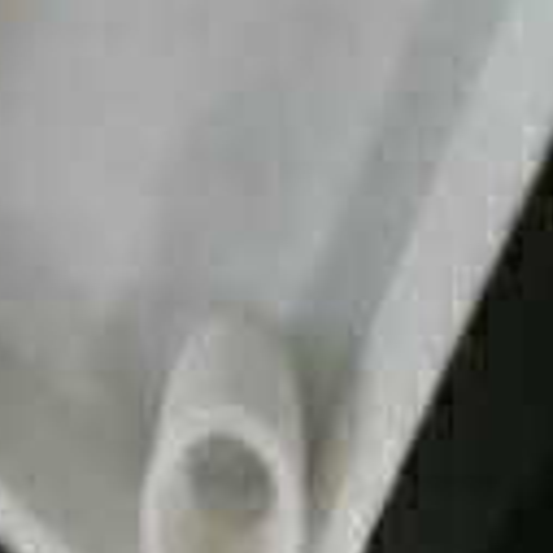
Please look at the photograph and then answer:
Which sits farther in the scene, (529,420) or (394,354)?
(529,420)

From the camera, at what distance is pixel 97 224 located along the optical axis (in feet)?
0.51

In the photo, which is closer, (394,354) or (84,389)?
(394,354)

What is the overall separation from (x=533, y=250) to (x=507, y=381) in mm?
19

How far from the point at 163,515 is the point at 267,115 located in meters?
0.05

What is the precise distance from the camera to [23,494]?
14.9 cm

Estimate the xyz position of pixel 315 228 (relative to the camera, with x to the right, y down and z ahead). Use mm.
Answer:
(9, -6, 152)

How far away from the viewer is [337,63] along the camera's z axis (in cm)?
14.4

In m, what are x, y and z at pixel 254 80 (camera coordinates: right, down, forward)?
(-0.005, -0.023, 0.146)

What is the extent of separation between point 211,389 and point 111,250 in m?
0.03

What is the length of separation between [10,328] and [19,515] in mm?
27

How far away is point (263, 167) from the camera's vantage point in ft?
0.49

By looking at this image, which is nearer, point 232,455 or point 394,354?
point 394,354

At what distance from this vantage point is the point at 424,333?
5.03 inches

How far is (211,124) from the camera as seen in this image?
148mm

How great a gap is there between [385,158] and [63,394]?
81 millimetres

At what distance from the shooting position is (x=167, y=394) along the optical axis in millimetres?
158

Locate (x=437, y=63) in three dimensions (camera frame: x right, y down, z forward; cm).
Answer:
(3.4, -2.5, 14.3)

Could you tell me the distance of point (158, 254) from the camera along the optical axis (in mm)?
155

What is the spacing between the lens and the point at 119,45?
14.5cm
